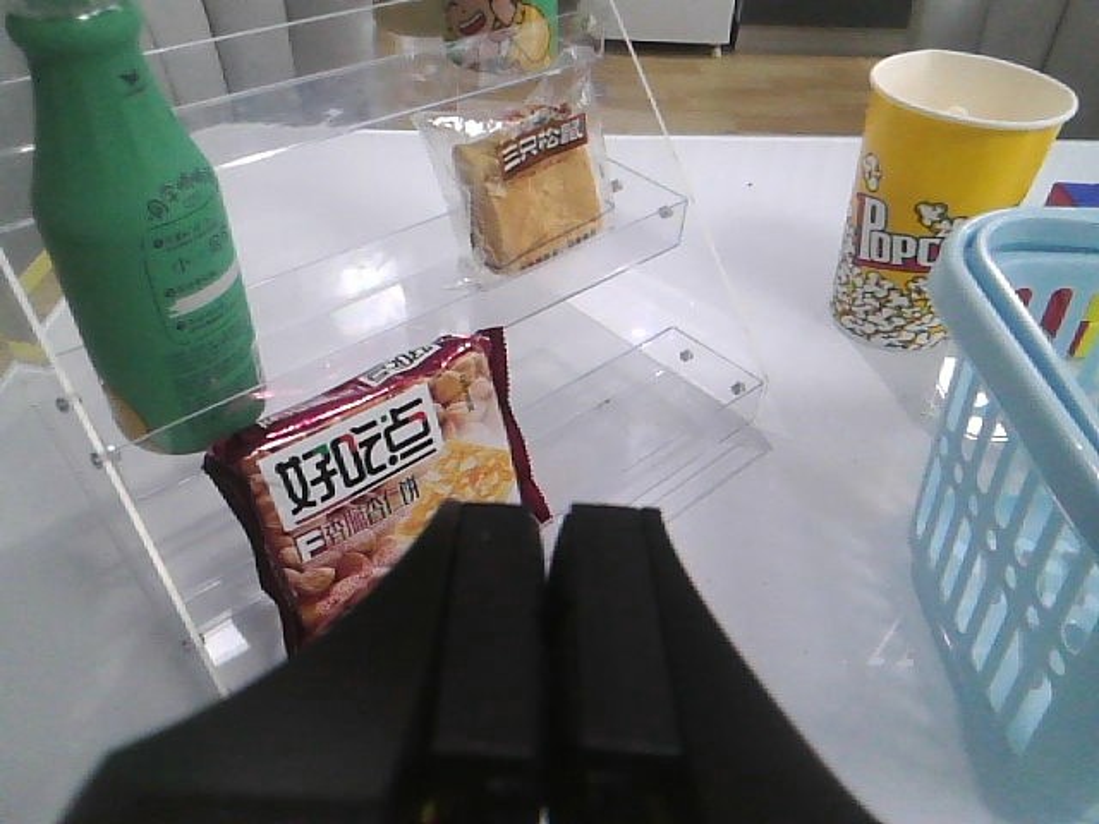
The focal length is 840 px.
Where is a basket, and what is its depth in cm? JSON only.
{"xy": [1005, 522], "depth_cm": 35.2}
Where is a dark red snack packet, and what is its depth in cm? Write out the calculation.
Pixel: (337, 479)
Endpoints: (253, 547), (514, 423)
Size in the image = √((514 - 253)² + (547 - 423)²) = 289 px
True size ≈ 13.4 cm
Depth = focal length × true size / size in the image = 840 × 13.4 / 289 = 38.9 cm
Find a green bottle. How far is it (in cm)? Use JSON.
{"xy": [127, 206], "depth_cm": 29.9}
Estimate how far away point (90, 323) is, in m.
0.329
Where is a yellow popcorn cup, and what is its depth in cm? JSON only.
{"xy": [964, 127], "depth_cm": 48.8}
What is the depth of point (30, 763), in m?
0.367
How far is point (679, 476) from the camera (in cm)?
50.8
